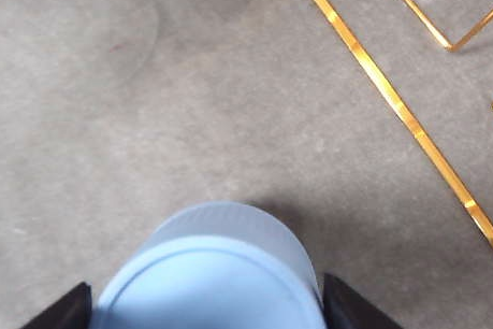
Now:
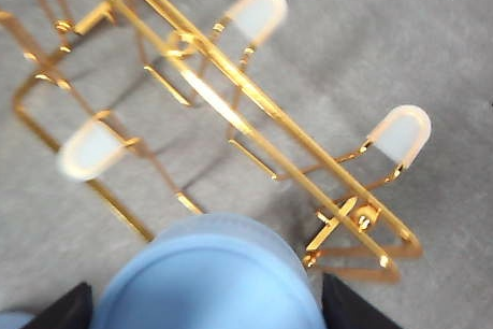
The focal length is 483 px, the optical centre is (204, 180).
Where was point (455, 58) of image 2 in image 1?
out of view
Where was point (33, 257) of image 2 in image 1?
[280, 150]
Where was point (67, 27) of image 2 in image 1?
out of view
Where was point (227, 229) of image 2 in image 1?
moved
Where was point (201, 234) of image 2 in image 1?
moved
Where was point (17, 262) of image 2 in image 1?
[259, 152]
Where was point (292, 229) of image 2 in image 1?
out of view
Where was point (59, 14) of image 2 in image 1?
out of view
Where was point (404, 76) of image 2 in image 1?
out of view
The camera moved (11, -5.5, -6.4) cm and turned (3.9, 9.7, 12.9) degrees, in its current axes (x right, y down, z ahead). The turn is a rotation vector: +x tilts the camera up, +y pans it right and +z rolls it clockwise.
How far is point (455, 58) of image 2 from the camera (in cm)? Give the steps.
Same point in image 1: out of view, so can't triangulate
Depth: about 35.5 cm
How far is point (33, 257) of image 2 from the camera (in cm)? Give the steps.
Same point in image 1: (280, 150)
Lens distortion: small
With the camera's turn undone = (280, 150) rotated by (-3.9, -9.7, -12.9) degrees = (193, 176)
Shift in x = 193 - 33 = 160 px
Pixels from centre = 193 - 204 = -11 px
Depth = (focal length * move right - pixels from centre * move ahead) / shift = (483 * 11 - (-11) * (-6.4)) / 160 = (5313 - 70.4) / 160 = 5242.6 / 160 = 32.8 cm
